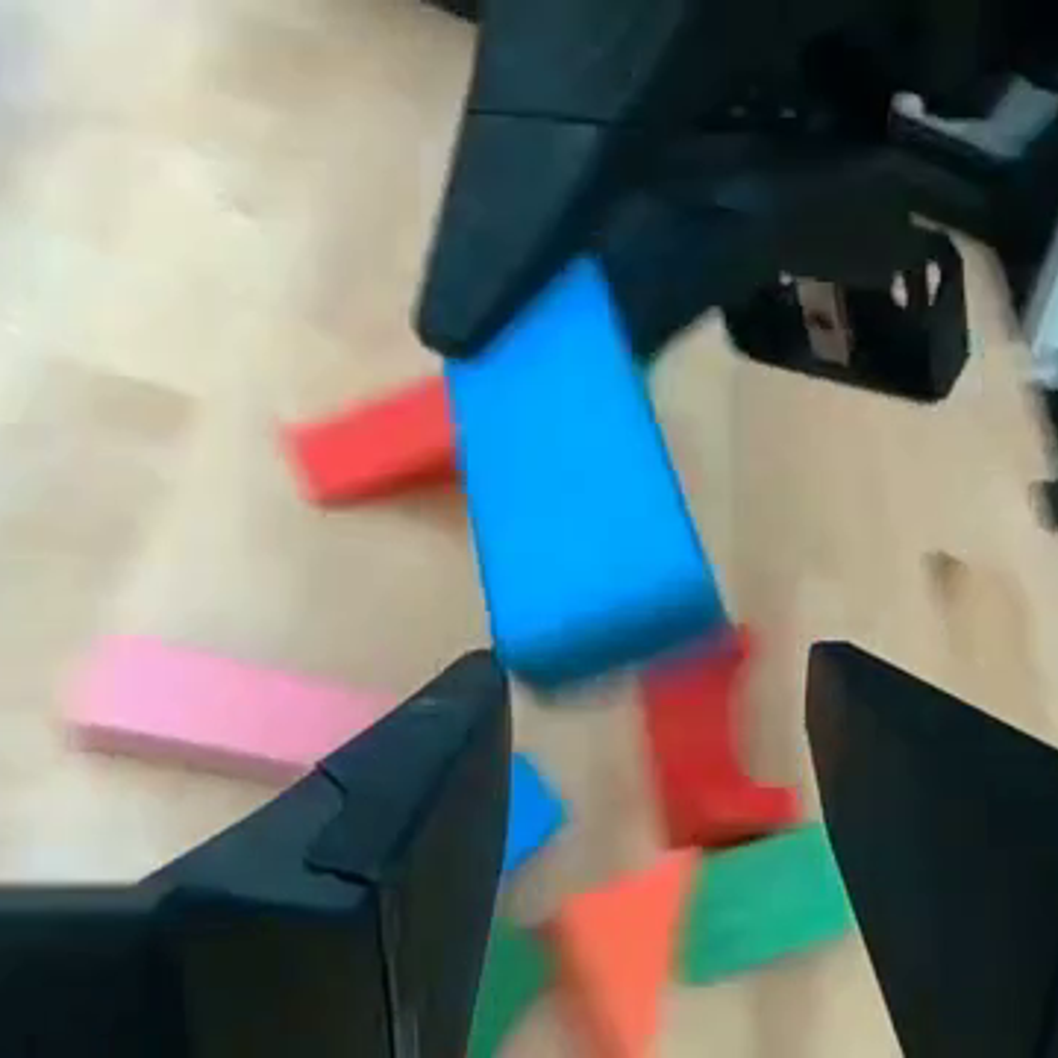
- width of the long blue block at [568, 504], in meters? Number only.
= 0.023
